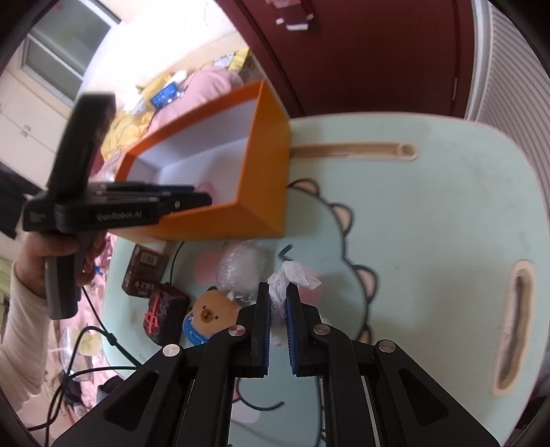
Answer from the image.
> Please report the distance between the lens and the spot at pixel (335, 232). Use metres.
Approximately 0.152m.
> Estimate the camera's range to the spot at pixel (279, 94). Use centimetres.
76.1cm.
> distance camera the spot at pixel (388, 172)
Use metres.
Roughly 0.146m.
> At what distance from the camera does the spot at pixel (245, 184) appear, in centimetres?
Maybe 12.1cm.
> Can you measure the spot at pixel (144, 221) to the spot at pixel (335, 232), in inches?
Around 5.4in, point to point.
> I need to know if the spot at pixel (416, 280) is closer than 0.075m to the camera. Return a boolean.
false
